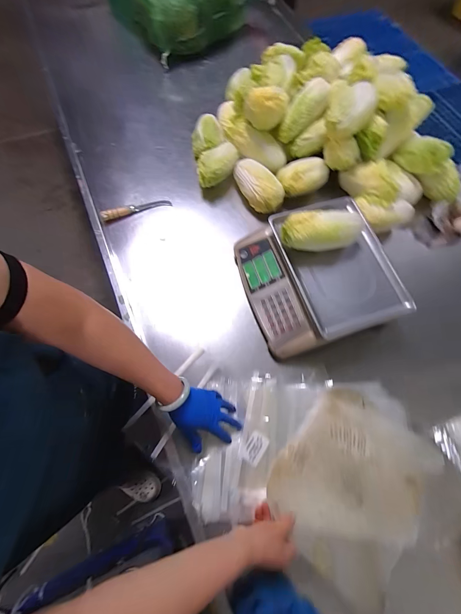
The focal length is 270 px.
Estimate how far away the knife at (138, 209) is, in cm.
77.1
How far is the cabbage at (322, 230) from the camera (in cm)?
59.8
